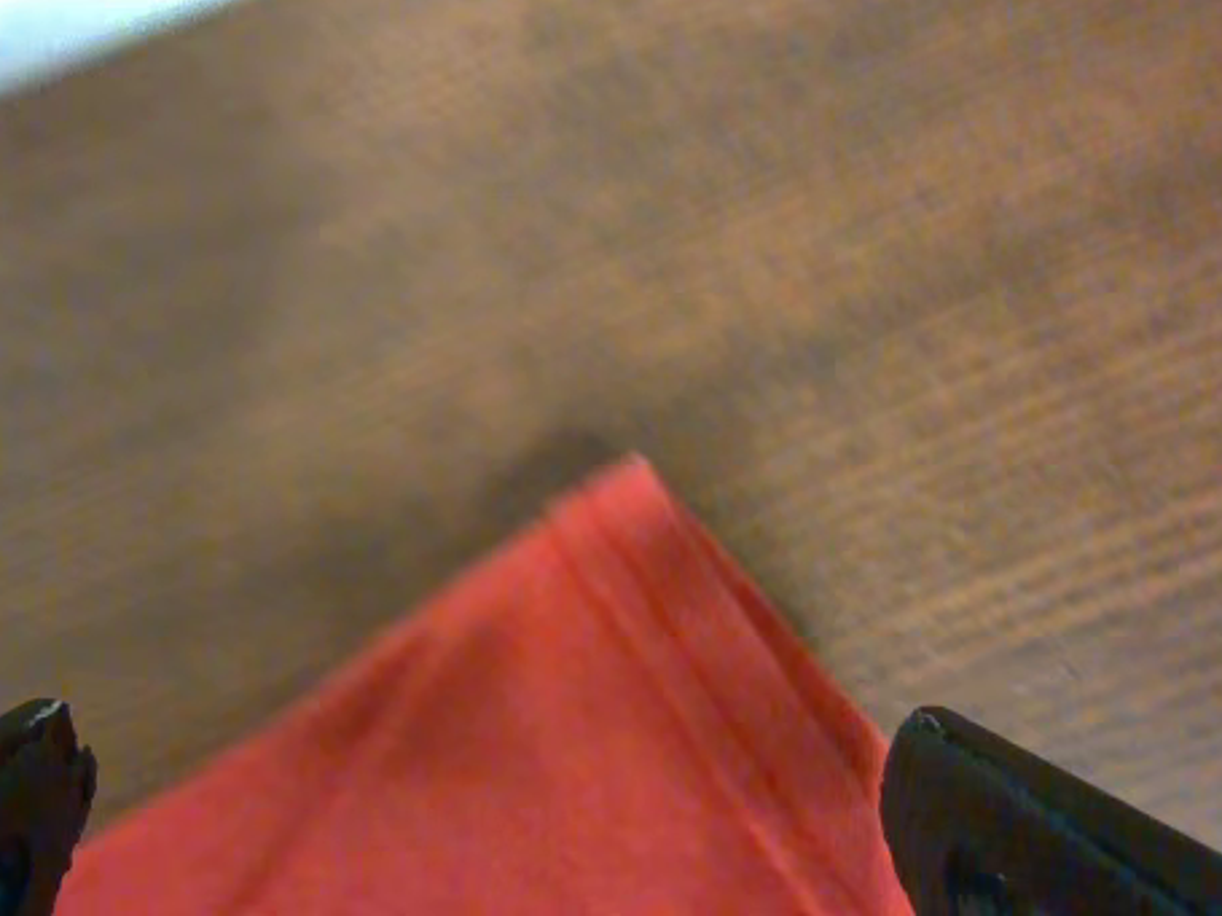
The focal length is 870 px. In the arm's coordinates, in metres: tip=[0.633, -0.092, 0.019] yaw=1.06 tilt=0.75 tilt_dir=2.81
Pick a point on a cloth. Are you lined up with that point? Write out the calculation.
Cloth: pixel (589, 750)
Spot straight below the gripper: (506, 744)
Gap right in the picture ~ 0.010 m
Gap up in the picture ~ 0.000 m
Picture right, in the arm's axes = (cos(yaw), sin(yaw)) = (cos(1.06), sin(1.06)) = (0.489, 0.872)
Picture up, in the arm's axes = (-sin(yaw), cos(yaw)) = (-0.872, 0.489)
Move = gap right * picture right + gap up * picture up = 0.010 * (0.489, 0.872) + 0.000 * (-0.872, 0.489) = (0.005, 0.009) m
Goal = tip + move = (0.633, -0.092) + (0.005, 0.009) = (0.638, -0.083) m
Distance to move = sqrt(0.005**2 + 0.009**2) = 0.010 m
Lined up (within 0.02 m)? 0.010 < 0.02, so yes
